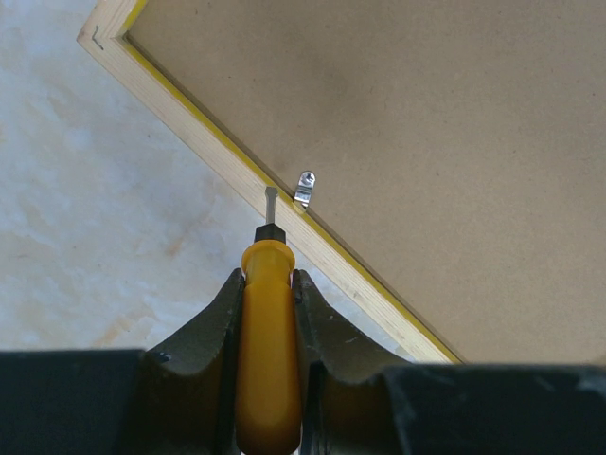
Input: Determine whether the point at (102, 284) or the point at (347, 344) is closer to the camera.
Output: the point at (347, 344)
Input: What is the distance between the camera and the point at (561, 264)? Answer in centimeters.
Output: 21.9 centimeters
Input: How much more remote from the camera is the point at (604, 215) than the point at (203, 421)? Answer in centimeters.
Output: 14.3 centimeters
